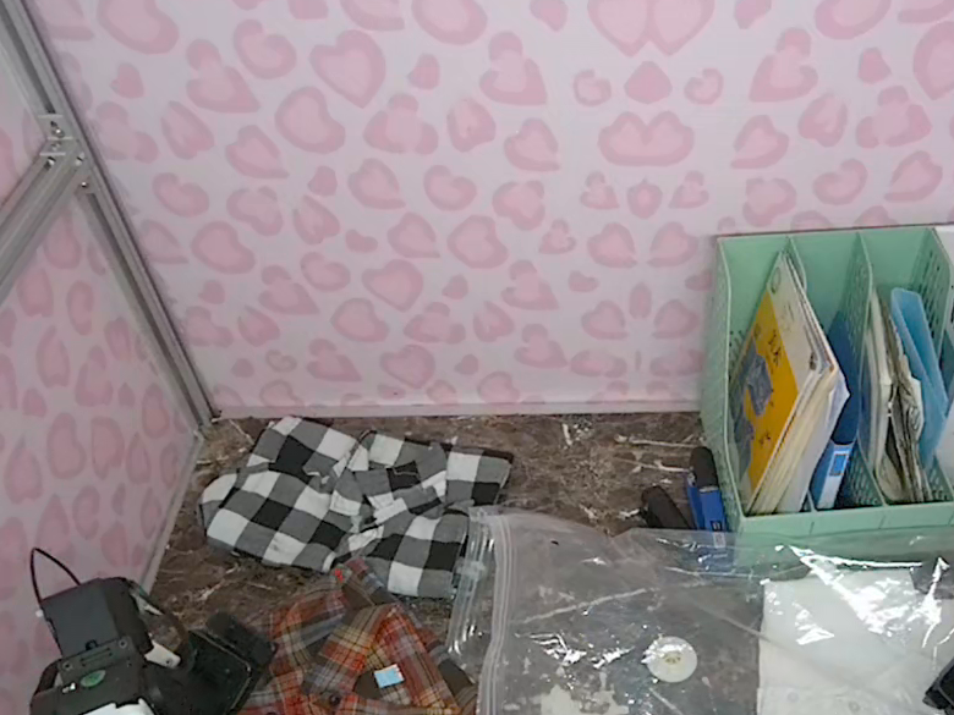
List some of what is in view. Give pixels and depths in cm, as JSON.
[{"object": "yellow book", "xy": [790, 390], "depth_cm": 95.6}, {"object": "green desk file organizer", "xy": [849, 380], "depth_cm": 90.3}, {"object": "blue folder", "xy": [917, 350], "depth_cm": 94.6}]
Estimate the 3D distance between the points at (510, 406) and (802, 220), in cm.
45.6
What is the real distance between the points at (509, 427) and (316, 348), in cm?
27.2
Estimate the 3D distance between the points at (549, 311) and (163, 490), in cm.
55.7
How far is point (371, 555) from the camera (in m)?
1.059
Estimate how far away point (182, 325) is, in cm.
116.5
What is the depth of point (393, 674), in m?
0.951
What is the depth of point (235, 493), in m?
1.109
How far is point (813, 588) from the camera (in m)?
0.980
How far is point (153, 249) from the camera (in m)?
1.077
